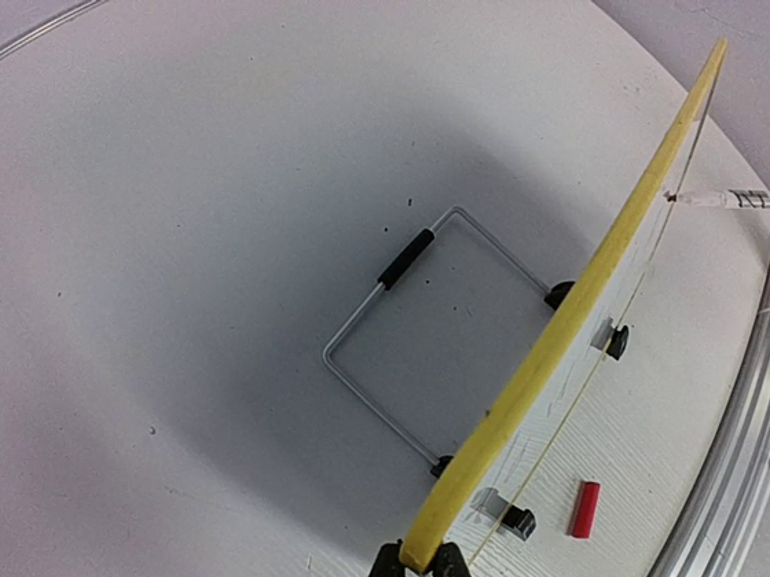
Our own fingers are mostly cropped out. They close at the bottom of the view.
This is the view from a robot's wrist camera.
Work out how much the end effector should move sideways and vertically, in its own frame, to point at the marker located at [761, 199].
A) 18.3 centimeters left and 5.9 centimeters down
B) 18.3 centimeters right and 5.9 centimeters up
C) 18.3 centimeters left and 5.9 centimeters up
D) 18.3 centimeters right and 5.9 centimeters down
B
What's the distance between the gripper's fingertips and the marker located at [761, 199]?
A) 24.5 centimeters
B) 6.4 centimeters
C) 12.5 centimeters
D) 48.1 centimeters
A
